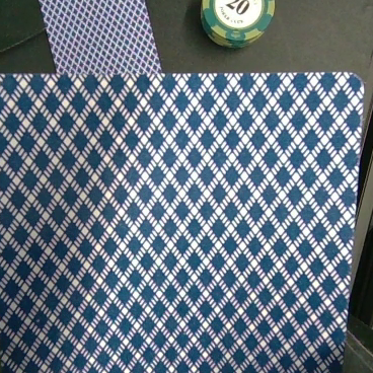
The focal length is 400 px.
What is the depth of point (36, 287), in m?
0.069
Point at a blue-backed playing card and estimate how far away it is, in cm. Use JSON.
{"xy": [174, 249], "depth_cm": 6.8}
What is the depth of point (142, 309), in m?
0.070
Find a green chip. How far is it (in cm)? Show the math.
Location: (238, 8)
Endpoints: (201, 8), (275, 8)
Apparent size = 275 − 201 = 74 px
True size ≈ 4.1 cm
Depth = focal length × true size / apparent size = 400 × 4.1 / 74 = 22.2 cm
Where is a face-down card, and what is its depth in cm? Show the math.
Location: (99, 31)
Endpoints: (49, 43), (149, 19)
Apparent size = √((149 − 49)² + (43 − 19)²) = 103 px
True size ≈ 6.3 cm
Depth = focal length × true size / apparent size = 400 × 6.3 / 103 = 24.5 cm
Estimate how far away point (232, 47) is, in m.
0.232
